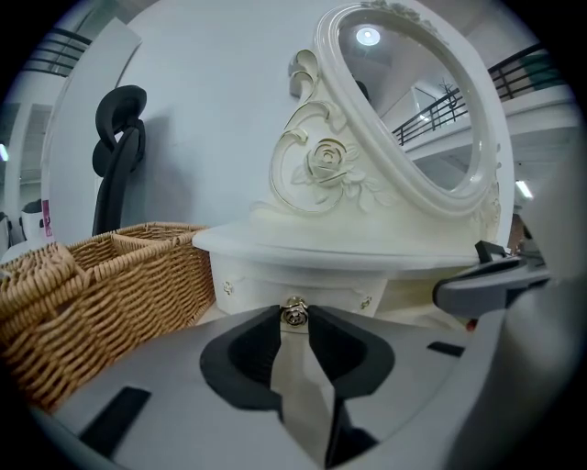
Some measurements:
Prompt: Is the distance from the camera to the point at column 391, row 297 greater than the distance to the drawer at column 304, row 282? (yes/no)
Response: Yes.

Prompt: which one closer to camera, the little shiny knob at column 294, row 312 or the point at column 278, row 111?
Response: little shiny knob at column 294, row 312

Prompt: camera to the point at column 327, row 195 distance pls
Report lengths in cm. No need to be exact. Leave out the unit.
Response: 21

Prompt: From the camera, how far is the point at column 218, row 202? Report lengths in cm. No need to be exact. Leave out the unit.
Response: 27

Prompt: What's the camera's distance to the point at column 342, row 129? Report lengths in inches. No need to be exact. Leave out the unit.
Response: 7

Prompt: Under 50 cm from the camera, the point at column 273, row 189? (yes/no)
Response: Yes.

